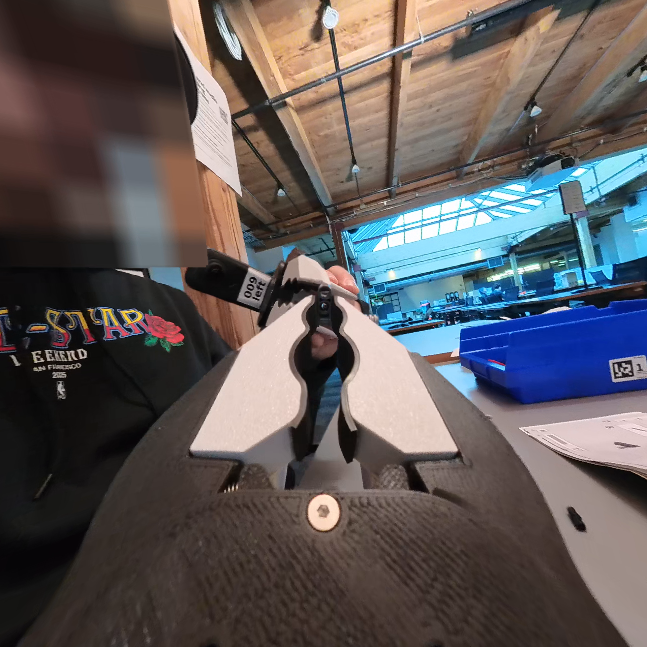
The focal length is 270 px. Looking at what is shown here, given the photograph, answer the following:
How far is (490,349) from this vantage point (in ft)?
1.80

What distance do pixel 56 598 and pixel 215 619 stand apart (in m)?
0.03

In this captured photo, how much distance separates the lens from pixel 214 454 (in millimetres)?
63

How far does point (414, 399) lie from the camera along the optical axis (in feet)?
0.25

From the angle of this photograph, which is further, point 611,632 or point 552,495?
point 552,495

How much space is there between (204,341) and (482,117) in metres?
5.00

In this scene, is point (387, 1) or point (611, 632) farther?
point (387, 1)

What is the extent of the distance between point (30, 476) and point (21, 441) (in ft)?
0.09

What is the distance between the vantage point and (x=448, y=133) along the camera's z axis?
4046 mm

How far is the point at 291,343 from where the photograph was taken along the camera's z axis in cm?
9.8

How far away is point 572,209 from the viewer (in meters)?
2.75

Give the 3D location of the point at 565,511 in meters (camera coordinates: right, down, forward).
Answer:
(0.167, 0.130, 0.187)

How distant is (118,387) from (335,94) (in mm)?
3809

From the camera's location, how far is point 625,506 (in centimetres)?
18.2

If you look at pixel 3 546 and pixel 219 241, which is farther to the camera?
pixel 219 241

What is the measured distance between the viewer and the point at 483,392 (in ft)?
1.51

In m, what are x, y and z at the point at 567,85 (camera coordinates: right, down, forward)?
(3.205, -3.125, 3.558)
